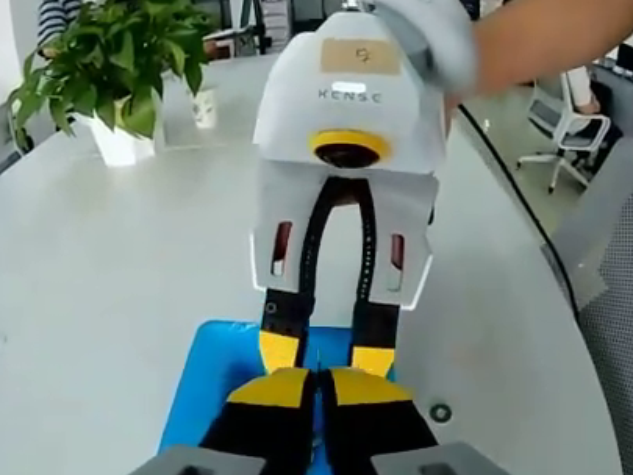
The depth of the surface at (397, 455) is 57 mm.
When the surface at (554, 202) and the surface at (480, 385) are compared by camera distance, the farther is the surface at (554, 202).
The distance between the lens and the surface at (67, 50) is 342 mm.
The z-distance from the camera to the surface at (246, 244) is 339 mm.
